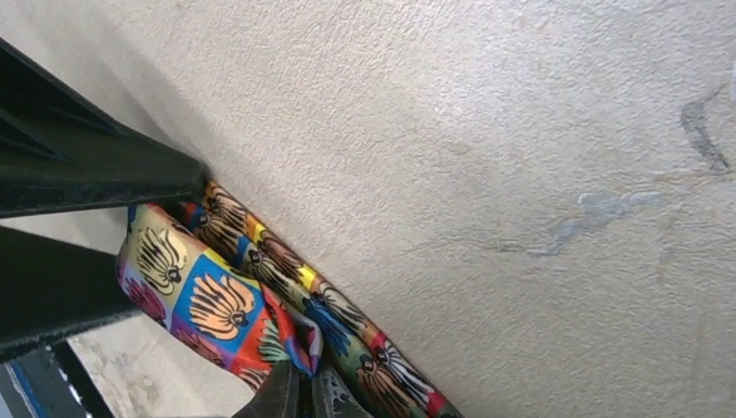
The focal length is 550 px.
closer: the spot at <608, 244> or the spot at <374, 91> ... the spot at <608, 244>
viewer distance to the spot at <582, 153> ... 0.099m
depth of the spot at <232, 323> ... 0.138m
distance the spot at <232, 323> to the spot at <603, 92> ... 0.099m
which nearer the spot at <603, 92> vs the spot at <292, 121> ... the spot at <603, 92>
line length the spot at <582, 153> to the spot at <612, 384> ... 0.044m
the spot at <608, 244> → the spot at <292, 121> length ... 0.079m
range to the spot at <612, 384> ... 0.105m
